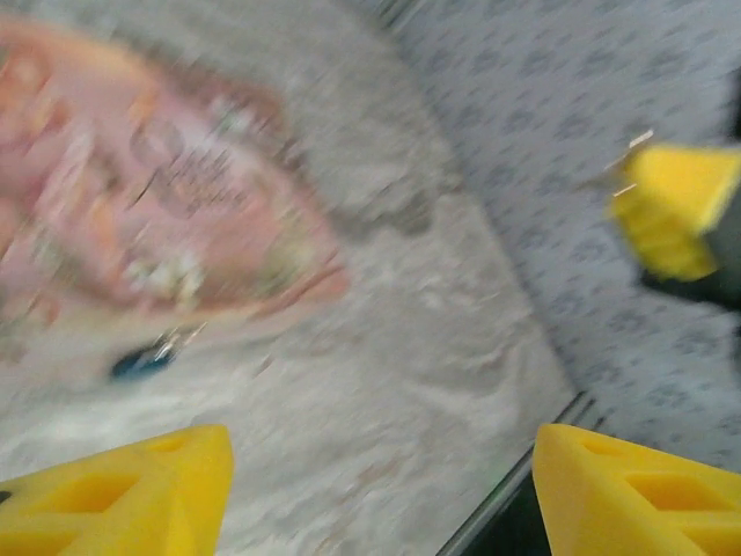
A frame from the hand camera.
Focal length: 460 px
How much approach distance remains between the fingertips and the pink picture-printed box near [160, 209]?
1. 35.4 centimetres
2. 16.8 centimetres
2
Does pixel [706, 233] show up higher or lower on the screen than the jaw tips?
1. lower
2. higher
2
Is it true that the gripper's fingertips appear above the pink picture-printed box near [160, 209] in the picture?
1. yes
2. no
2
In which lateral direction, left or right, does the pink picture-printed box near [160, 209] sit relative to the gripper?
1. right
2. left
2
